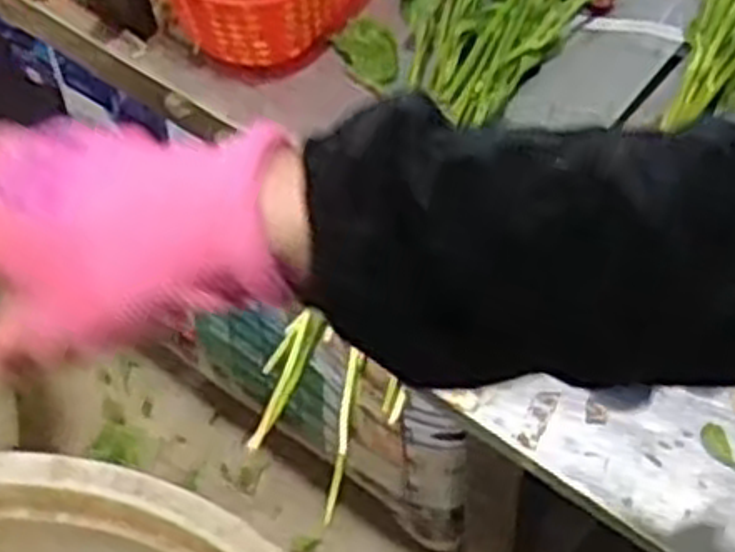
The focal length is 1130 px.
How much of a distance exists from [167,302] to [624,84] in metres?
0.637

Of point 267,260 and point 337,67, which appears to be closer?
point 267,260

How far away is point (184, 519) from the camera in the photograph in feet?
3.019

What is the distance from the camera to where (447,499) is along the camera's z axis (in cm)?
126.1

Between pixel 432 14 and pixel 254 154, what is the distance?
587 mm

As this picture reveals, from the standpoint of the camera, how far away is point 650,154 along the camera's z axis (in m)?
0.358

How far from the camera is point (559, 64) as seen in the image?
2.896 ft

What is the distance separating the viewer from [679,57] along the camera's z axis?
0.902 meters

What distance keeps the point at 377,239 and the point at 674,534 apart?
1.319 ft

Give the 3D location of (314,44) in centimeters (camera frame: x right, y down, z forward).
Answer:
(-4.0, -18.0, 89.4)

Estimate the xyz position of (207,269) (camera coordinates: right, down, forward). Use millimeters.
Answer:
(-47, -2, 340)

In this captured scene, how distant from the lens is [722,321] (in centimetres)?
35.3

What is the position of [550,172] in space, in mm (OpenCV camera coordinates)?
(58, -32, 354)

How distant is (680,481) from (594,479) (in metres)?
0.053

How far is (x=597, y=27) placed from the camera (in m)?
0.903

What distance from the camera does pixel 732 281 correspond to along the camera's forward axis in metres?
0.350

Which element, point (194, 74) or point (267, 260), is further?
point (194, 74)

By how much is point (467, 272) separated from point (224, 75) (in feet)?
1.897

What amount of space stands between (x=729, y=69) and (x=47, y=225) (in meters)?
0.616

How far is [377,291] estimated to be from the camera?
1.130 ft

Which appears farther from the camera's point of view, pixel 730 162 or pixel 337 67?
pixel 337 67
